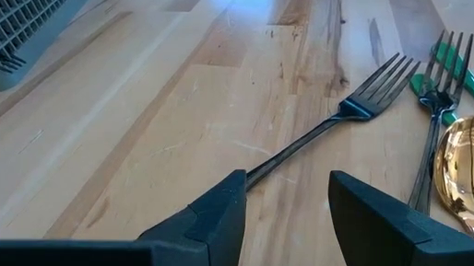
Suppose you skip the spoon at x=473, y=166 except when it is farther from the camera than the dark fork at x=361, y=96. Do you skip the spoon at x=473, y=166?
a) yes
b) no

a)

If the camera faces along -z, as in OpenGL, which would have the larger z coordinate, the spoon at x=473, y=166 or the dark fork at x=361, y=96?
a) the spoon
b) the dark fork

a)

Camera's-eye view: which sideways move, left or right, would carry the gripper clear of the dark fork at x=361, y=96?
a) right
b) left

b)

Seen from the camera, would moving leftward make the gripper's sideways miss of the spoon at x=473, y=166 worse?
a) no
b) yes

b)

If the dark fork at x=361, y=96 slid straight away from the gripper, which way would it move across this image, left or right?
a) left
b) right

b)

